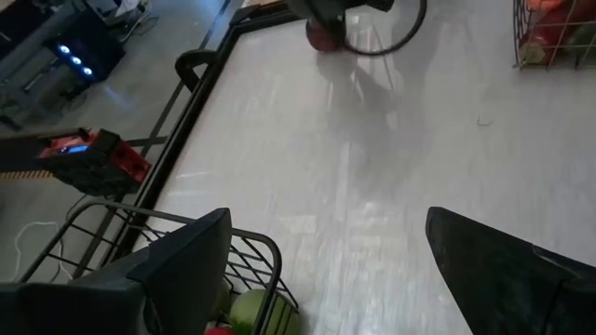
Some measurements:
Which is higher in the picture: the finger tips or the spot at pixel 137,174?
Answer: the spot at pixel 137,174
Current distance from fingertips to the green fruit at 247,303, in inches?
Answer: 7
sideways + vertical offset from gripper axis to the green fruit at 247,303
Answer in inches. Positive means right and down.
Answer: -2, 6
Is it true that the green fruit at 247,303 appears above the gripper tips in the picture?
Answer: no
